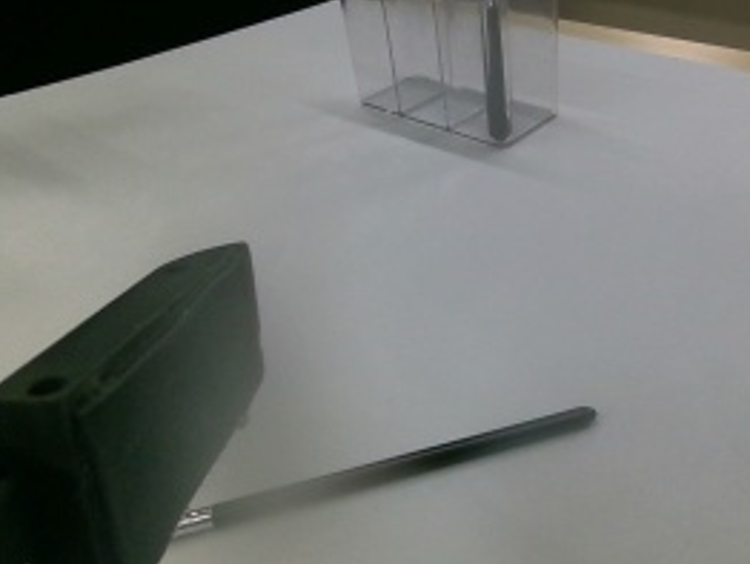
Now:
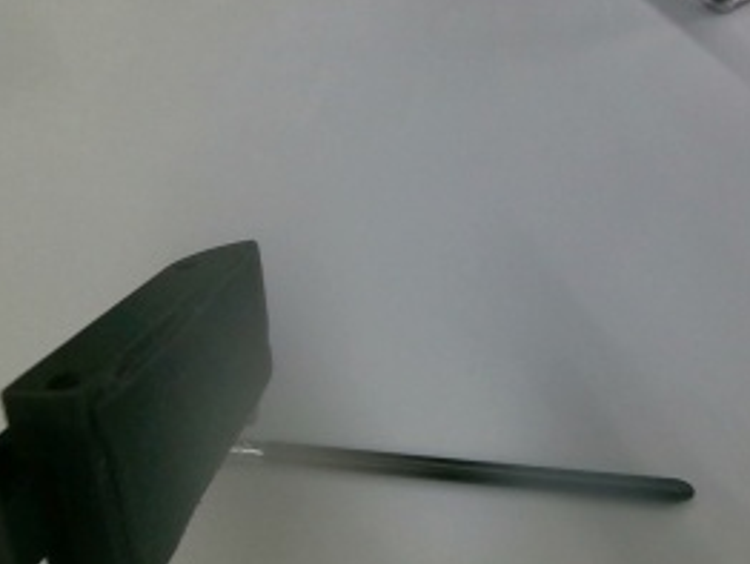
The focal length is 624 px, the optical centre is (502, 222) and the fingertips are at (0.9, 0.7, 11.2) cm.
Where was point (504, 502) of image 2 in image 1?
[462, 474]
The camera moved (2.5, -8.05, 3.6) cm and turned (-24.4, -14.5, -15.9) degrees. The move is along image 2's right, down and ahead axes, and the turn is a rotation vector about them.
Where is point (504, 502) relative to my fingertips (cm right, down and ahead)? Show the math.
Match in image 1: (462, 474)
Lens distortion: small
With the camera's turn undone = (462, 474) rotated by (24.4, 14.5, 15.9) degrees = (591, 201)
Shift in y = 201 - 502 = -301 px
Pixels from centre = 201 - 222 = -21 px
Depth = (focal length * move down - pixels from centre * move ahead) / shift = (624 * (-8.05) - (-21) * 3.6) / (-301) = (-5023.2 - (-75.6)) / (-301) = -4947.6 / (-301) = 16.4 cm
Right of the camera = (x - centre x) * depth / focal length = (504 - 502) * 16.4 / 624 = 0.1 cm
Down from the camera = (y - centre y) * depth / focal length = (502 - 222) * 16.4 / 624 = 7.4 cm
Offset = (right, down, depth) - fingertips = (0.1, 7.4, 16.4) - (0.9, 0.7, 11.2) = (-0.8, 6.7, 5.2) cm
Between the fingers? no
